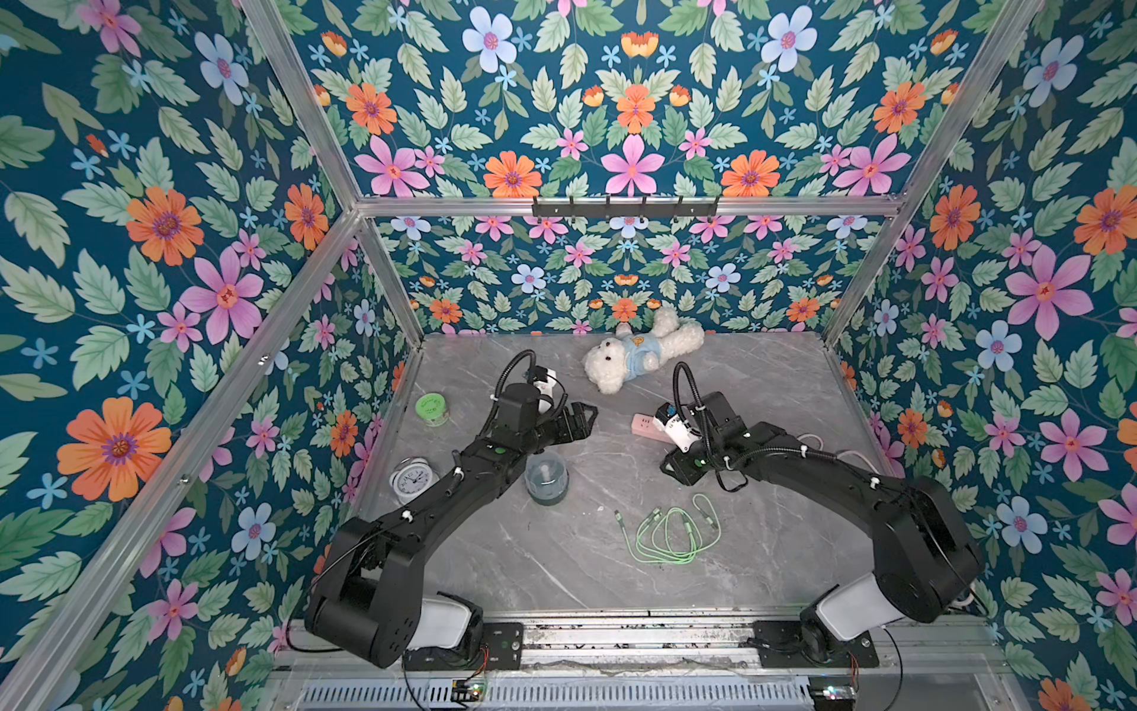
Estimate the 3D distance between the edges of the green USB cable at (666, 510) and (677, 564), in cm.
10.5
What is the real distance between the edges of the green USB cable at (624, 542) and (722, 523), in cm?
20.0
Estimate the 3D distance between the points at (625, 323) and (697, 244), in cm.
29.7
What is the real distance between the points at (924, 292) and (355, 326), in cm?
125.4
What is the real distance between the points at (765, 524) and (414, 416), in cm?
82.0
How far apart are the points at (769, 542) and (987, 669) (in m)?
0.38
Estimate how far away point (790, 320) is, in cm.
123.3
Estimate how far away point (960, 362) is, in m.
0.83
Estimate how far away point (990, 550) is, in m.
0.77
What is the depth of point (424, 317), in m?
1.22
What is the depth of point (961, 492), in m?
0.84
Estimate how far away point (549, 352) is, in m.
1.20
